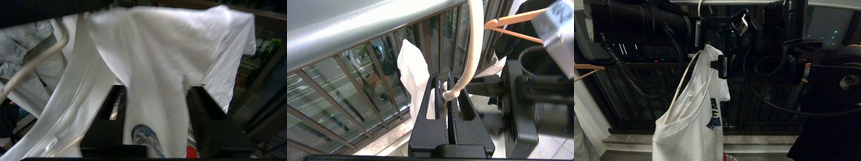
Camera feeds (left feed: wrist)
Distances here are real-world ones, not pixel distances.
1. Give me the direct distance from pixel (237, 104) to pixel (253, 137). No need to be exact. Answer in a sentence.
Between pixel (237, 104) and pixel (253, 137), the distance is 232 millimetres.
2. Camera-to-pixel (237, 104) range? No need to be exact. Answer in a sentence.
The z-distance from the camera to pixel (237, 104) is 730 millimetres.
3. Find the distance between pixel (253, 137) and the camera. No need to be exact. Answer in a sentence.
The distance between the lens and pixel (253, 137) is 782 millimetres.
